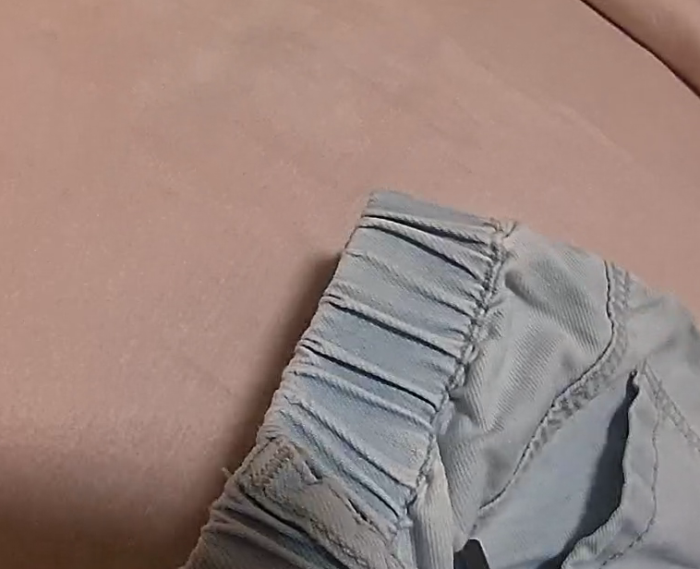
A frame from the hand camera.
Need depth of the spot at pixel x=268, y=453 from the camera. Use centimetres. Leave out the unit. 9.6
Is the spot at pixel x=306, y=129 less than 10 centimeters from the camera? No
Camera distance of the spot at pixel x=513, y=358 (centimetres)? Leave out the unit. 13.7
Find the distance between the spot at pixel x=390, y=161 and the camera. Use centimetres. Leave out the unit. 21.2
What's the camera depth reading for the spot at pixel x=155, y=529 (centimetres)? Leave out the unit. 11.4
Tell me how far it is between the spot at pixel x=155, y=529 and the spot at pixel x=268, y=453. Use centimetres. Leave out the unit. 4.2
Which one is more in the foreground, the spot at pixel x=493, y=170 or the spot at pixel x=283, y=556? spot at pixel x=283, y=556
